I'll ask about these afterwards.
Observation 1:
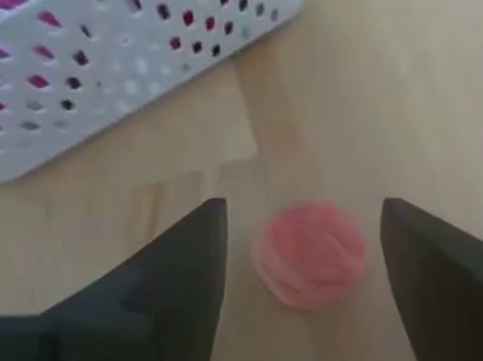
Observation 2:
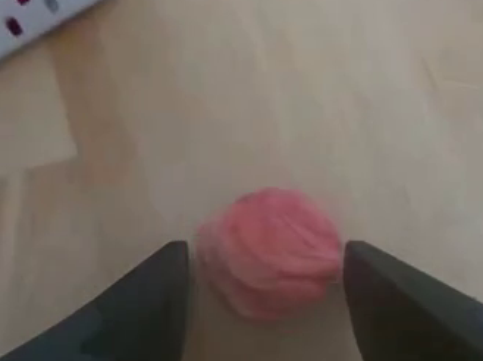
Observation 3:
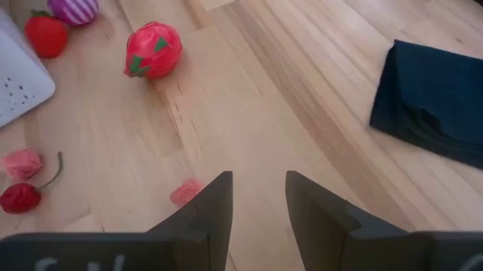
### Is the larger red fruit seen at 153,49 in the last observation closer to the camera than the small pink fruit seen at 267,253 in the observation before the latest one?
nope

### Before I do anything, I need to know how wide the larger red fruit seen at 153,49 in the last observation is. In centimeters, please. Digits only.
5.4

